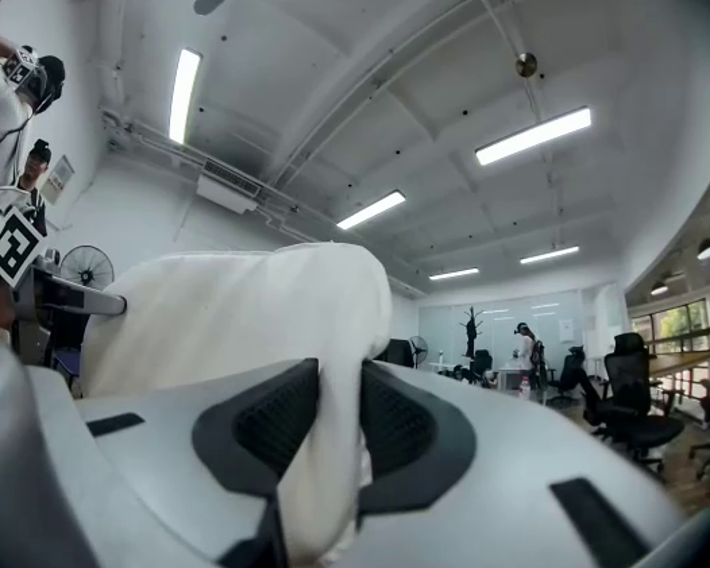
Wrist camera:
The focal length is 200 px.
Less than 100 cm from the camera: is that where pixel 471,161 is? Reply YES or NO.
NO
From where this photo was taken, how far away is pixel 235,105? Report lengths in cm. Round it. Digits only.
170
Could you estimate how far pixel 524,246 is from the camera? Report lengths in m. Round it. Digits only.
4.05
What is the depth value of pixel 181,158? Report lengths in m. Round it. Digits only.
2.03
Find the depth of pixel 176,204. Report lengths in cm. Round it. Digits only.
243
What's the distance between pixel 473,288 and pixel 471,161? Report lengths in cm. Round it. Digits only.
353
